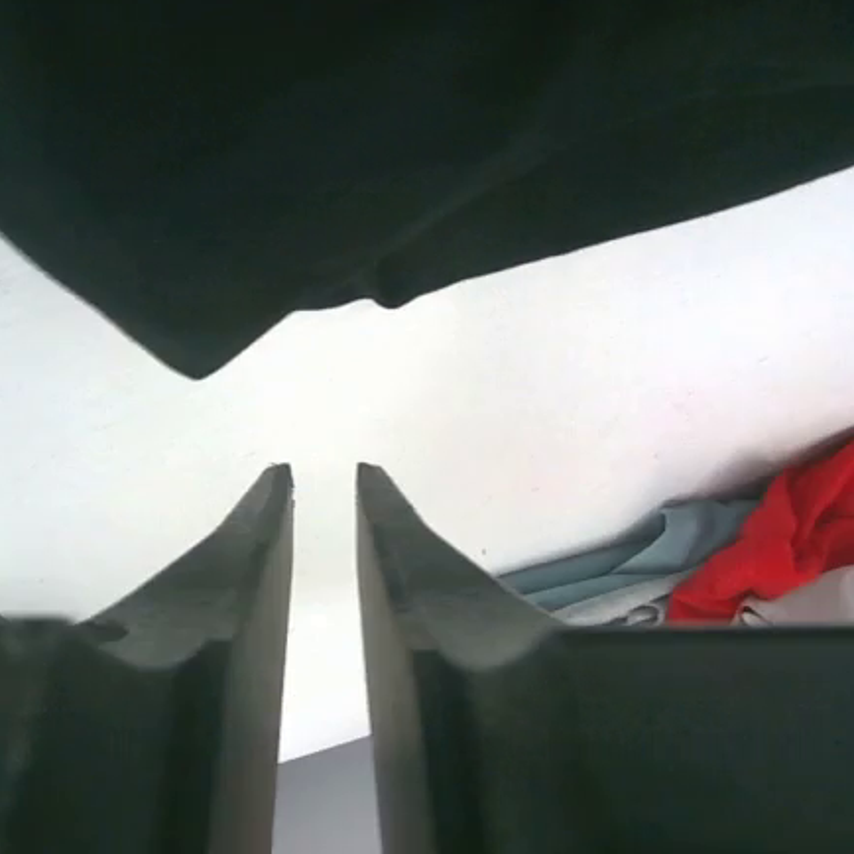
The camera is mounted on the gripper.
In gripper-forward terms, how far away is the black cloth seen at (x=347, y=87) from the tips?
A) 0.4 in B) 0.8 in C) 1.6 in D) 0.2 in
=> C)
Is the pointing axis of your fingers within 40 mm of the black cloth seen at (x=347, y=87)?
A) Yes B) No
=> B)
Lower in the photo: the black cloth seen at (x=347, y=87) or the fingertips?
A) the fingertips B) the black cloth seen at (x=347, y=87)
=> A)
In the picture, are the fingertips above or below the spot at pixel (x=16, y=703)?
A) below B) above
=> B)
